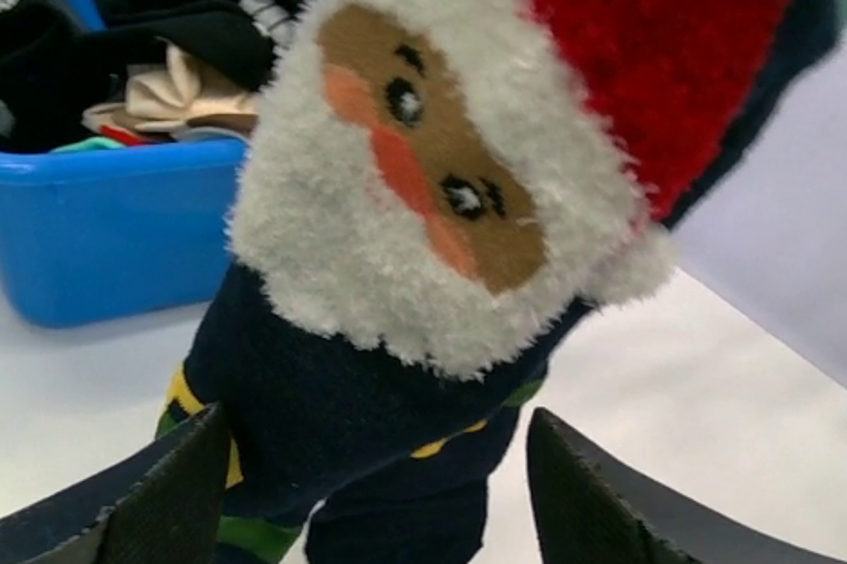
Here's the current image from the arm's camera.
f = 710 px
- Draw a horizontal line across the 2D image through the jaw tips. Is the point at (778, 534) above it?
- no
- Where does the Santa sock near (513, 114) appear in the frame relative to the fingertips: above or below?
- above
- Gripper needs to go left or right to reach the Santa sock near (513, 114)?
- right
